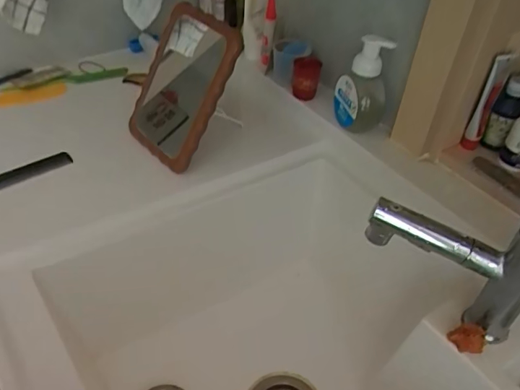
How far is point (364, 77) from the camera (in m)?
0.685
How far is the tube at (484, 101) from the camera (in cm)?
64.3
